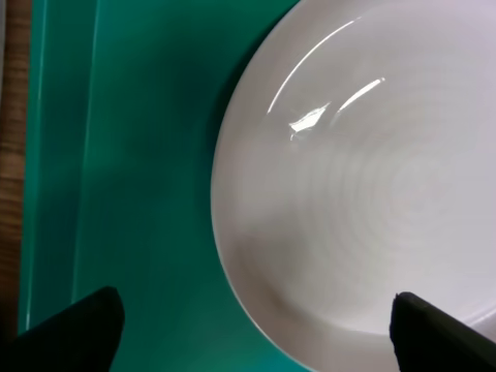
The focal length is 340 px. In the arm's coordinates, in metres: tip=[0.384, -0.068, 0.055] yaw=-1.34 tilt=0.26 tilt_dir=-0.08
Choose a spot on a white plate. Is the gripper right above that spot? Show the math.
White plate: pixel (398, 185)
Where the gripper would land: (246, 241)
Error right in the image ≈ 0.069 m
Error up in the image ≈ 0.023 m
Image right, in the arm's axes = (cos(yaw), sin(yaw)) = (cos(-1.34), sin(-1.34)) = (0.229, -0.973)
Image up, in the arm's axes = (-sin(yaw), cos(yaw)) = (0.973, 0.229)
Move = error right × image right + error up × image up = 0.069 × (0.229, -0.973) + 0.023 × (0.973, 0.229) = (0.038, -0.062) m
Target = tip + move = (0.384, -0.068) + (0.038, -0.062) = (0.422, -0.130) m
Length of the move = √(0.038² + (-0.062)²) = 0.073 m
Lined up (within 0.02 m)? 0.073 ≥ 0.02, so no
